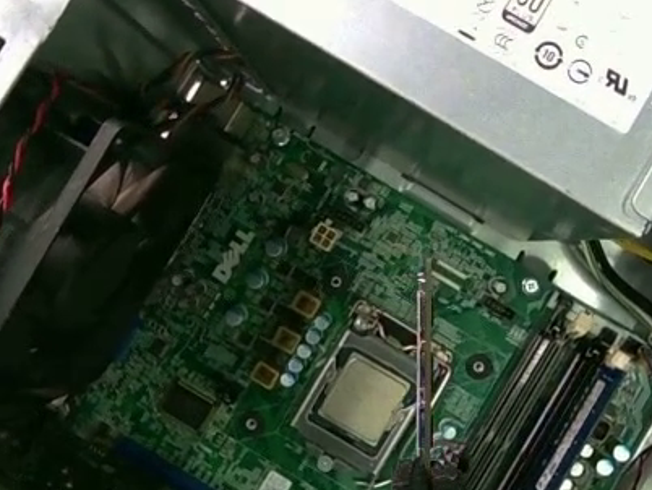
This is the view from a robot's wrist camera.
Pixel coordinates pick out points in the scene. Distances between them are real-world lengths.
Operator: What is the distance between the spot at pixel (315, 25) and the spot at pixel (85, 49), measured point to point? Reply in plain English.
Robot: Straight-line distance, the spot at pixel (315, 25) to the spot at pixel (85, 49): 7.4 centimetres.
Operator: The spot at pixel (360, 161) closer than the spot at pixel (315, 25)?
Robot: No
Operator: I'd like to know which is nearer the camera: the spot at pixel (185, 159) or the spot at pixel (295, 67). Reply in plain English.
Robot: Of the spot at pixel (185, 159) and the spot at pixel (295, 67), the one in front from the camera's view is the spot at pixel (295, 67).
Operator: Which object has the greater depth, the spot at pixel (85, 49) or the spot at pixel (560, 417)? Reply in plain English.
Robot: Between the spot at pixel (85, 49) and the spot at pixel (560, 417), the object deeper in the scene is the spot at pixel (560, 417).
